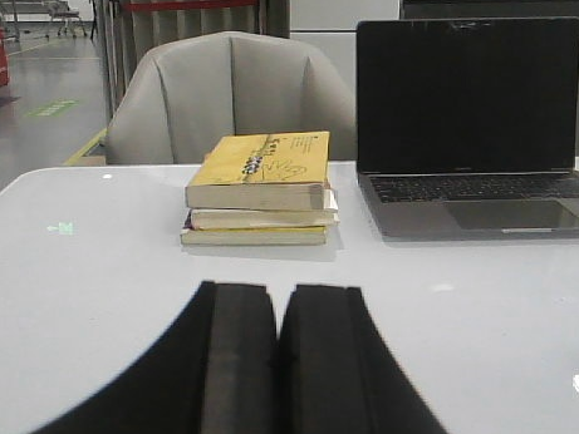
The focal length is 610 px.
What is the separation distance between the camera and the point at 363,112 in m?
0.825

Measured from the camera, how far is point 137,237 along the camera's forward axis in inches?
26.51

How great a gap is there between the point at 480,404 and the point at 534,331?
0.110 m

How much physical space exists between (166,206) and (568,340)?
1.550 feet

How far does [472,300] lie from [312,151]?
0.277 metres

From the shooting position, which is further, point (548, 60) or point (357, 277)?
point (548, 60)

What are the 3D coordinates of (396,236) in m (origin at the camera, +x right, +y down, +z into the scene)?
(0.113, 0.020, 0.654)

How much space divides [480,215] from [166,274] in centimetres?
35.3

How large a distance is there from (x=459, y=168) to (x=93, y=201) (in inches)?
19.25

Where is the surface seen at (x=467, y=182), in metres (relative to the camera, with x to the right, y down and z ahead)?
(0.232, -0.045, 0.804)

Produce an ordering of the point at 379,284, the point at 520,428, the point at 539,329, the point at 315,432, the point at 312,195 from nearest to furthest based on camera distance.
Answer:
1. the point at 315,432
2. the point at 520,428
3. the point at 539,329
4. the point at 379,284
5. the point at 312,195

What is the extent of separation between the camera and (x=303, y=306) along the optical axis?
0.107 meters

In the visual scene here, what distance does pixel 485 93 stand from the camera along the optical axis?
2.711 feet

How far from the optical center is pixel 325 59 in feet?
3.905

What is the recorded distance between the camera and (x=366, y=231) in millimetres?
684

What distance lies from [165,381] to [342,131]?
41.44 inches

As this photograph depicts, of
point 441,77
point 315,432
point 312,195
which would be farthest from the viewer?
point 441,77

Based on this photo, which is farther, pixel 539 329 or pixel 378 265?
pixel 378 265

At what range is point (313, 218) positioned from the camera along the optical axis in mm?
648

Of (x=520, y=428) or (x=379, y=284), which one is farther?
(x=379, y=284)

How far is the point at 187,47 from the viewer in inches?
45.71

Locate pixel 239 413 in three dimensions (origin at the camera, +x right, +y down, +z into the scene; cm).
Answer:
(-0.7, 2.6, 8.2)

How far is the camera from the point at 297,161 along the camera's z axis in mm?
698
